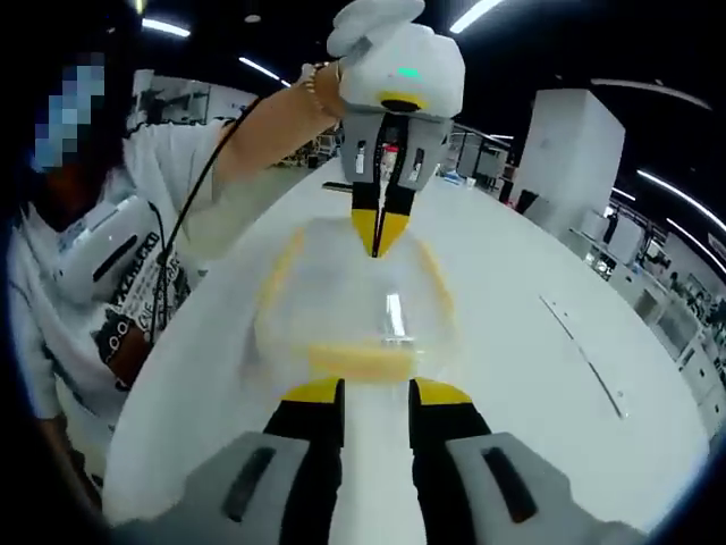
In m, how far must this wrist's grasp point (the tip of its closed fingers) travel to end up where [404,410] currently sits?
0.075

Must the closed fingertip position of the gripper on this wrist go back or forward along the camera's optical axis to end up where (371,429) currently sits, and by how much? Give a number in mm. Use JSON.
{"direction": "forward", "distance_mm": 29}

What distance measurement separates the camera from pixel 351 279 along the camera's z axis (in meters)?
0.326

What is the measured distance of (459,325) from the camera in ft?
0.936

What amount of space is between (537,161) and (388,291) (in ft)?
11.359

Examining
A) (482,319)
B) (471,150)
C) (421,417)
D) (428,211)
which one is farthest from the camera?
(471,150)

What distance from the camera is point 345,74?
0.335 feet

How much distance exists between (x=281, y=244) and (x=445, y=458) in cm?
38.2

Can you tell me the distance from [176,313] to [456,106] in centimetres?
32.3

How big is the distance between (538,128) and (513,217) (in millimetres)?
2712

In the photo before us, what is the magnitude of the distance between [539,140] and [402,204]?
11.902 ft

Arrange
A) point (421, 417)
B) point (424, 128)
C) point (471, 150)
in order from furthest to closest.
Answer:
1. point (471, 150)
2. point (424, 128)
3. point (421, 417)

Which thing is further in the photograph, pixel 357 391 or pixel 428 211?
pixel 428 211

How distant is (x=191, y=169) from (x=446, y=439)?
1.273 ft

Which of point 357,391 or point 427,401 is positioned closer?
point 427,401

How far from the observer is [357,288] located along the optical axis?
31.0cm

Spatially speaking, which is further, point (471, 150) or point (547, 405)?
point (471, 150)

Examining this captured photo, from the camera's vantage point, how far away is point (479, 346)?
0.257m

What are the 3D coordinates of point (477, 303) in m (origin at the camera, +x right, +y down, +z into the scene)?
(0.150, 0.040, 0.334)

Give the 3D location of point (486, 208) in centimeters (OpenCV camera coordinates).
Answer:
(53.5, -33.3, 105.0)

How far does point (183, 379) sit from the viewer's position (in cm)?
14.3

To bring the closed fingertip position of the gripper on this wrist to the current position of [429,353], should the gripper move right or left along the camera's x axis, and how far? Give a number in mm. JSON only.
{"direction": "right", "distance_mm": 44}

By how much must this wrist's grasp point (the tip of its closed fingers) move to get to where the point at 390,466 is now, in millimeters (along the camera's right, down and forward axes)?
(-1, 81, 5)

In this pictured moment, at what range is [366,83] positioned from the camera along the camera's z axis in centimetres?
9.7

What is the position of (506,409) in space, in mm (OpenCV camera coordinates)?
(128, 131, 184)

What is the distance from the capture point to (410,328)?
0.265 metres

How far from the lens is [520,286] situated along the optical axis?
413mm
